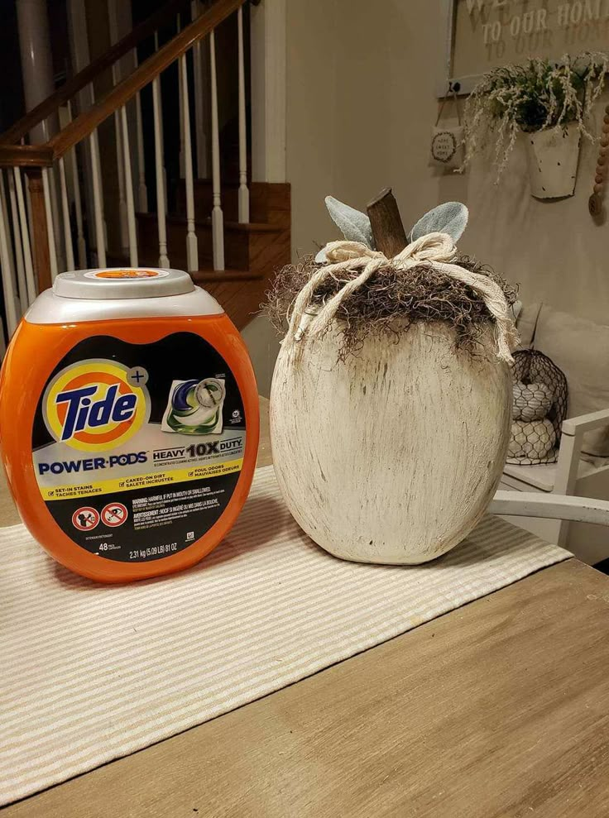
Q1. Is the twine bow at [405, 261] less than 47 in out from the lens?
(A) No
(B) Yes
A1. (B) Yes

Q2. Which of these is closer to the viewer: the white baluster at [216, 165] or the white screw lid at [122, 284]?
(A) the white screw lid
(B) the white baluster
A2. (A) the white screw lid

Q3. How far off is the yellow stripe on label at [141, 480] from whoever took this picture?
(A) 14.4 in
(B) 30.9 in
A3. (B) 30.9 in

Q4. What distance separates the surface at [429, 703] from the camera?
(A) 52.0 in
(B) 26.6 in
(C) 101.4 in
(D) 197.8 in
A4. (B) 26.6 in

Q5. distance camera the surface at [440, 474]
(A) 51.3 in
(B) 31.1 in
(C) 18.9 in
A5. (B) 31.1 in

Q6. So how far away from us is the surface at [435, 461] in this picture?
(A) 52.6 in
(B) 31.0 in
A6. (B) 31.0 in

